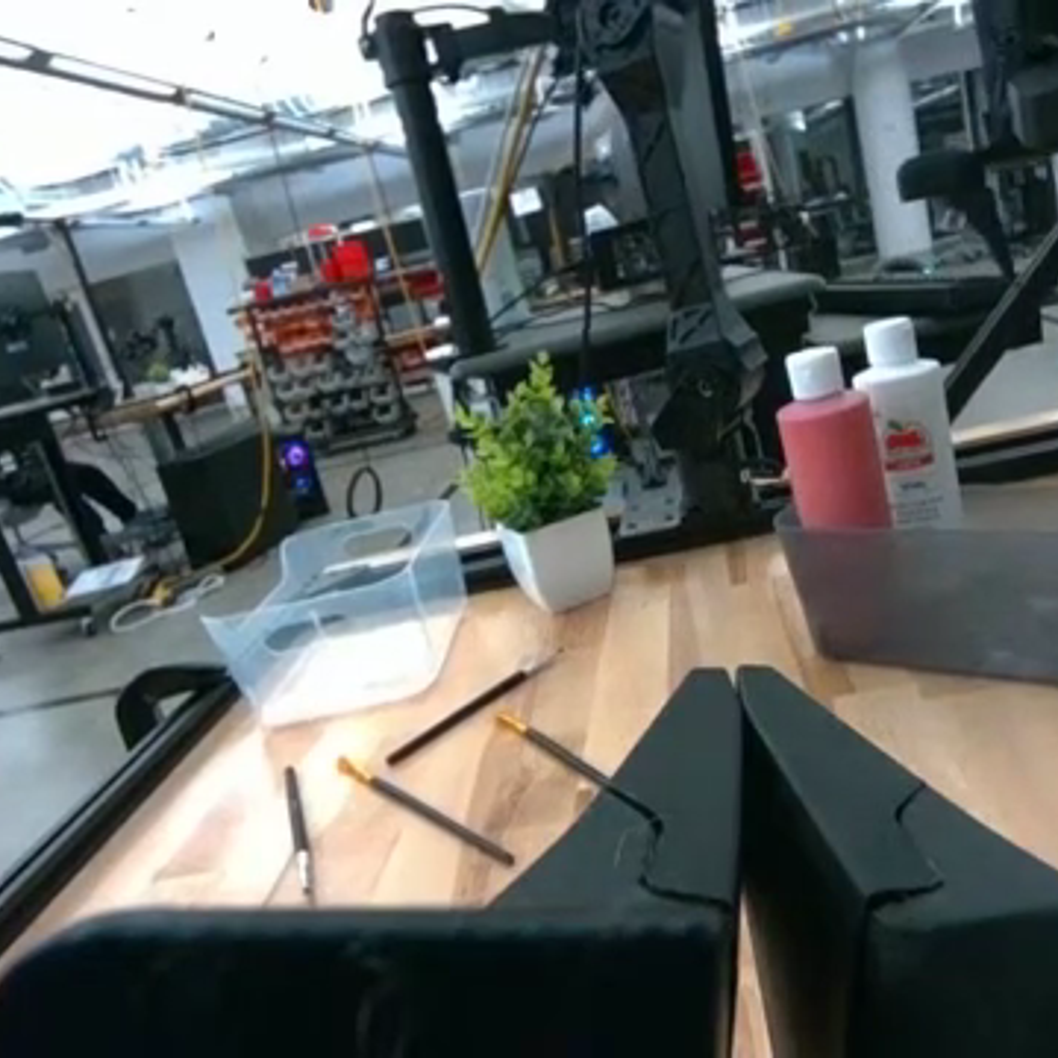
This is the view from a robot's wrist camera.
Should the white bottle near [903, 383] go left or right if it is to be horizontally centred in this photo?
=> Left.
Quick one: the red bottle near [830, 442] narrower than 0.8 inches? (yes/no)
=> No.
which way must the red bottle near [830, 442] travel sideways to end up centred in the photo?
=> Left.
